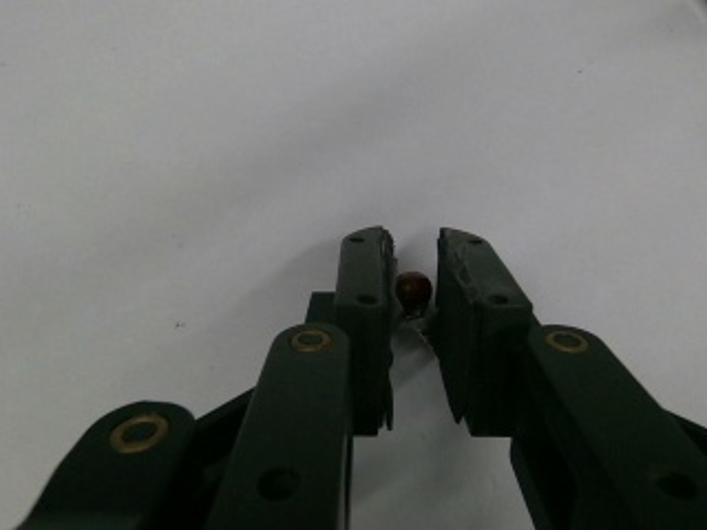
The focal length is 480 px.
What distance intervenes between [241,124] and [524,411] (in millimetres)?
94

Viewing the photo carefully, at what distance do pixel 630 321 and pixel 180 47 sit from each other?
0.433ft

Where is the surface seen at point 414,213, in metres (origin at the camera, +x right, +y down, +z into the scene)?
(0.015, -0.013, 0.116)

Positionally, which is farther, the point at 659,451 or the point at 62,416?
the point at 62,416

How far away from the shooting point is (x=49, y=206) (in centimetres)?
12.2

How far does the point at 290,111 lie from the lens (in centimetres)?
12.2

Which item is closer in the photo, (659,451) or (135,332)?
(659,451)

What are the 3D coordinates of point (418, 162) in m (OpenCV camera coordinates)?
(0.016, -0.025, 0.118)

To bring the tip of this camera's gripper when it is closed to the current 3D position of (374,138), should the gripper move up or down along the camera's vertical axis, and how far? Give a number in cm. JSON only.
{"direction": "up", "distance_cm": 3.4}

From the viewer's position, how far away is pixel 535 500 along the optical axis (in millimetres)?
72

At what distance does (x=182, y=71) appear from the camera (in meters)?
0.126

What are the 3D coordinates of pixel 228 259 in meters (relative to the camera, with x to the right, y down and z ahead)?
(-0.030, -0.001, 0.117)

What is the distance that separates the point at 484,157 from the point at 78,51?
0.110m

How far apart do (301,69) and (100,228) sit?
0.064 metres

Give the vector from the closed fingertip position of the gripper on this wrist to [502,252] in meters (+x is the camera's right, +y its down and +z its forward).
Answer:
(0.020, -0.005, 0.002)

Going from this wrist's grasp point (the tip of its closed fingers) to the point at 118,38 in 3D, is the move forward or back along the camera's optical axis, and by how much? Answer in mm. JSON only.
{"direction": "forward", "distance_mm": 19}

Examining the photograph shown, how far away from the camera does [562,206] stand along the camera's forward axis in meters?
0.114

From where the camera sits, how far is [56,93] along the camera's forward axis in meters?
0.128

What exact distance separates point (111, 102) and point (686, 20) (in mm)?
151

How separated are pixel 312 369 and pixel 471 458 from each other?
0.056 meters

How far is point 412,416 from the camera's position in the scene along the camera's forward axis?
0.107 metres

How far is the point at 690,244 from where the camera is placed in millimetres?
110

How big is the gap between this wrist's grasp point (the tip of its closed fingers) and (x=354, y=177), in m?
0.029

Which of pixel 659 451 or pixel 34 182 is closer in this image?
pixel 659 451

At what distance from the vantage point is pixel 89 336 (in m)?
0.115
